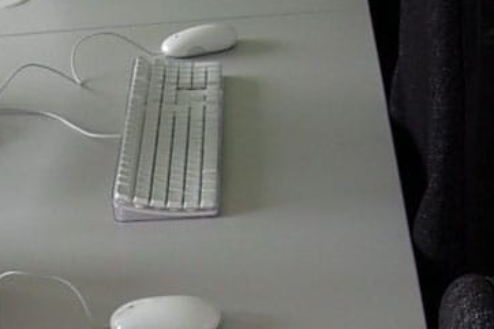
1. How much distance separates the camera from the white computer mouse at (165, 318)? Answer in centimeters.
Approximately 208.6 cm.
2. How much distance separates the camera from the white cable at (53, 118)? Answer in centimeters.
Approximately 260.1 cm.
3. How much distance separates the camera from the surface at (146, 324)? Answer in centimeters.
Approximately 208.7 cm.
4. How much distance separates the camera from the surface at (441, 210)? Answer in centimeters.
Approximately 224.6 cm.
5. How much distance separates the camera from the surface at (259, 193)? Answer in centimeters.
Approximately 234.3 cm.
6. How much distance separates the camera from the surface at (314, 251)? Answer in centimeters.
Approximately 220.5 cm.
